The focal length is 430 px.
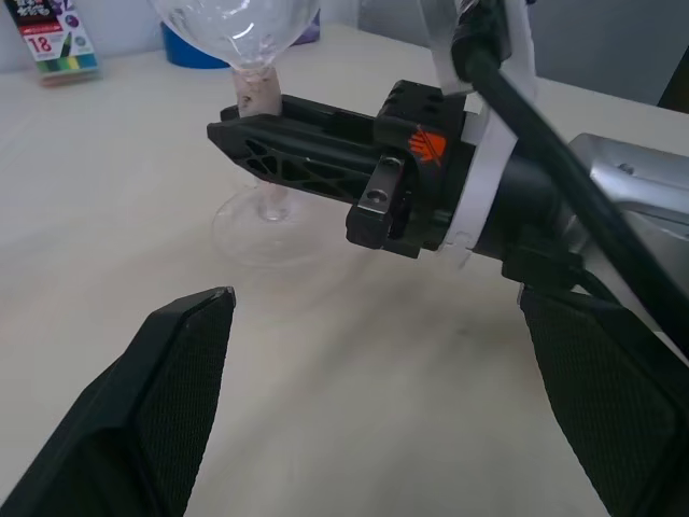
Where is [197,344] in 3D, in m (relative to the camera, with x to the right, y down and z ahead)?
(-0.027, 0.016, 0.078)

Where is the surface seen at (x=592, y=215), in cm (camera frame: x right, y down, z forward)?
(5.5, -1.0, 9.4)

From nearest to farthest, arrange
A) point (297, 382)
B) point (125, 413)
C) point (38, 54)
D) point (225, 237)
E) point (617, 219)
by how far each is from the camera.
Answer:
point (125, 413), point (617, 219), point (297, 382), point (225, 237), point (38, 54)

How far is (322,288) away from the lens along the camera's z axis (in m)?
0.253

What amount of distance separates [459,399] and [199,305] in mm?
151

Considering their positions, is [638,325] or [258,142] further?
[258,142]

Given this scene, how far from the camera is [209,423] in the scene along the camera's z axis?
3.32 inches

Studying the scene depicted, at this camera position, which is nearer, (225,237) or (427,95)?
(427,95)

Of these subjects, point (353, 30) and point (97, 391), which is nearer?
point (97, 391)

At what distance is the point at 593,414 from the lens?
0.240ft

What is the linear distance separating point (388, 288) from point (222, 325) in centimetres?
16.8

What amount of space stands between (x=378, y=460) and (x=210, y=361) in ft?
0.378

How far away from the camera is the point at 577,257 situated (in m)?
0.138

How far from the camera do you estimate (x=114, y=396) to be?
0.060 metres

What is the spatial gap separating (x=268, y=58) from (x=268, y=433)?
0.494ft

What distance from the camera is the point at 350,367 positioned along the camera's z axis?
210mm

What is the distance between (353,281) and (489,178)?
0.132 metres

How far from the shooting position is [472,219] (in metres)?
0.146

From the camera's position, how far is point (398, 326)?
23.1 centimetres

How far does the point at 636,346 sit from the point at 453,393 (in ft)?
0.462

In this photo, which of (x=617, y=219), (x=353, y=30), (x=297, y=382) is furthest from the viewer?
(x=353, y=30)

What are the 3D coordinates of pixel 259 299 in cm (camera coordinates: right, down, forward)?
(-4.8, 2.3, 24.4)

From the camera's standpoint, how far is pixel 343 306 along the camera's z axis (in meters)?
0.242
